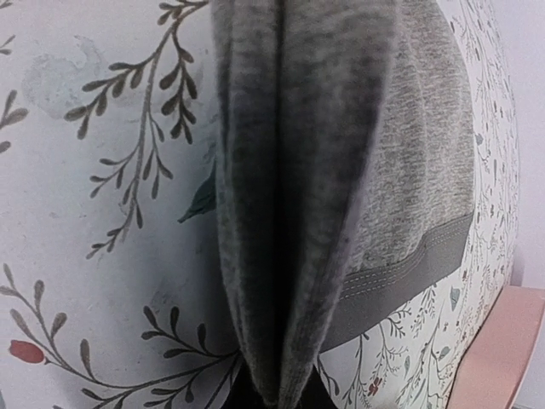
Q: Which one is closer to the lens, the spot at (219, 371) or the spot at (84, 115), in this image? Tell me briefly.
A: The spot at (84, 115) is nearer.
Q: For this image, determine the depth of the spot at (481, 196). Tell me briefly.
A: Roughly 22.9 centimeters from the viewpoint.
Q: Where along the depth axis is the spot at (92, 134), counting from the camera? Tell me briefly.
A: 6.2 centimeters, roughly.
Q: what is distance of the spot at (127, 266) to the camera
Tell me briefly.
A: About 6.9 centimeters.
Q: For this image, is the spot at (124, 130) less than 12 centimeters away from the camera?
A: Yep.
